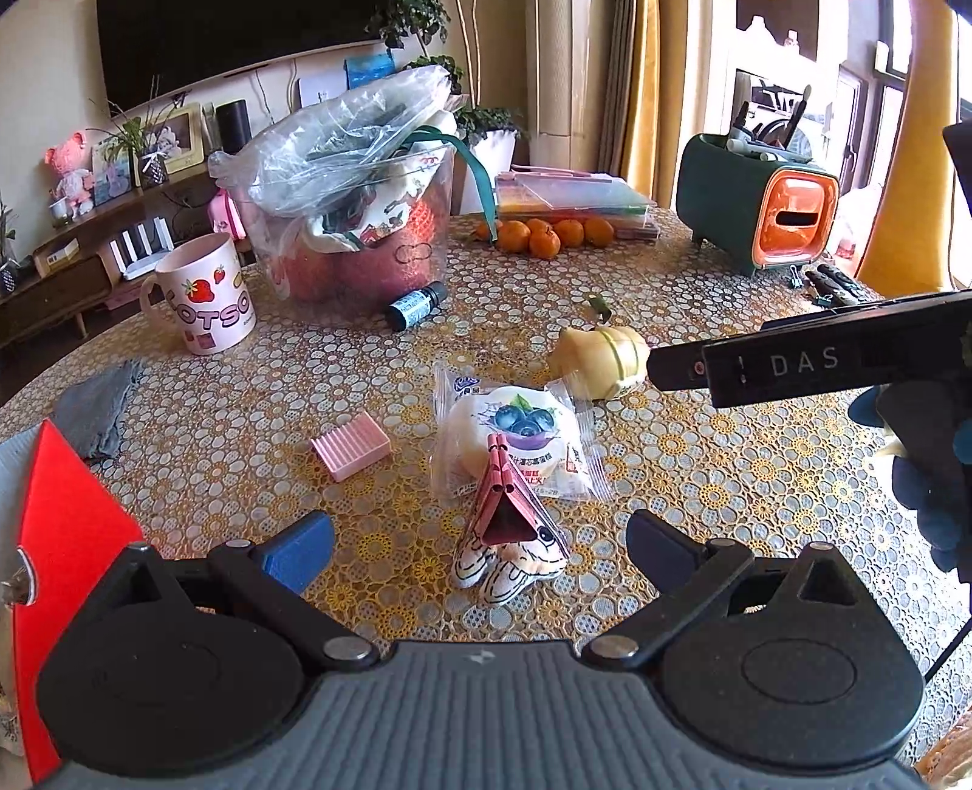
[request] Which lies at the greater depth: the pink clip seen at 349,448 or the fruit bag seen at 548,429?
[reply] The pink clip is the more distant one.
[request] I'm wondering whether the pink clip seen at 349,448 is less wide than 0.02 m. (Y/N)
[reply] N
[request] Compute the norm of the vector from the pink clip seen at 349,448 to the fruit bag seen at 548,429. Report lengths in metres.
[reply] About 0.126 m, straight-line.
